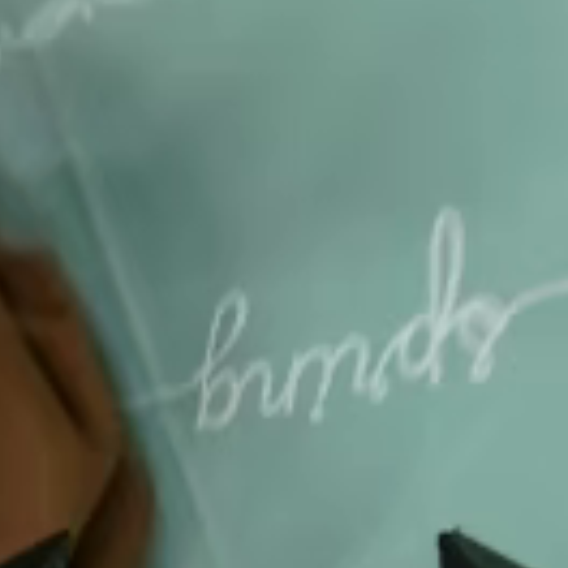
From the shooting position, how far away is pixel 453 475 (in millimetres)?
272

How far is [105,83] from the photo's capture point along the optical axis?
29.7 cm

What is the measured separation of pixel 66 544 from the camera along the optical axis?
18.6cm

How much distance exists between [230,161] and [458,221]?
0.068 metres

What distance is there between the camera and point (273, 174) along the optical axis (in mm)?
280

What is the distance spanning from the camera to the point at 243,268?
28.8cm

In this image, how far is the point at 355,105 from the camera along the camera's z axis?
10.53 inches

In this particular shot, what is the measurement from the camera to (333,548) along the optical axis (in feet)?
0.951

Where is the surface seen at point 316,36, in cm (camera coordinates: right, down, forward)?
(0.8, -6.5, 26.9)

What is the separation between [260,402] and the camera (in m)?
0.292

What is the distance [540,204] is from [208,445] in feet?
0.401

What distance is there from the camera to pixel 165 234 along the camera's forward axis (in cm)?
29.6

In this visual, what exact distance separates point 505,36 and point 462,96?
0.017 meters

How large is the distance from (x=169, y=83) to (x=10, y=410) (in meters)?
0.106

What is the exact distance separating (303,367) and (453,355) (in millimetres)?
44

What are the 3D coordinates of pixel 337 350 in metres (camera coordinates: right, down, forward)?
(0.015, 0.019, 0.280)

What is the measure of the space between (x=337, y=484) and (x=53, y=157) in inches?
5.23

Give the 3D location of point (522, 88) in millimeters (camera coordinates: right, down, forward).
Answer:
(59, -48, 253)
